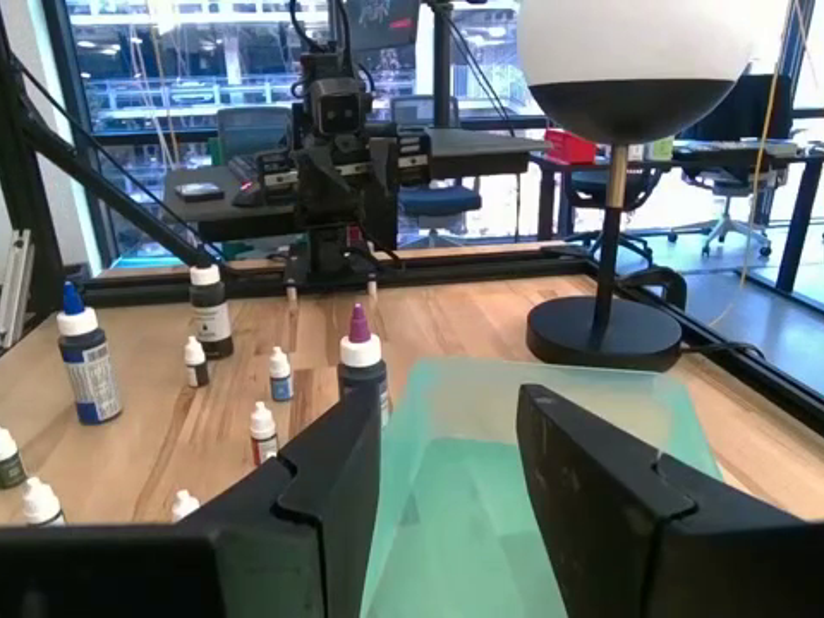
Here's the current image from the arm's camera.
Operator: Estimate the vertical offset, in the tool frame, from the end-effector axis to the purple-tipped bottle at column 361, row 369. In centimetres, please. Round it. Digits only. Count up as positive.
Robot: -11
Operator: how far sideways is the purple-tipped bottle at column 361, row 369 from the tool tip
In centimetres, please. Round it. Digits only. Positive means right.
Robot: -4
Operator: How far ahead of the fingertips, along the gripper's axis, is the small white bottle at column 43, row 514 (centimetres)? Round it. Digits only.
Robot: 17
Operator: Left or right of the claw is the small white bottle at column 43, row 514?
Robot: left
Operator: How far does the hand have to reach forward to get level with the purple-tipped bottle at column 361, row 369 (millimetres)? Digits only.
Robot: 236
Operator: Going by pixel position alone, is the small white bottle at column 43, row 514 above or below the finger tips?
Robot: below
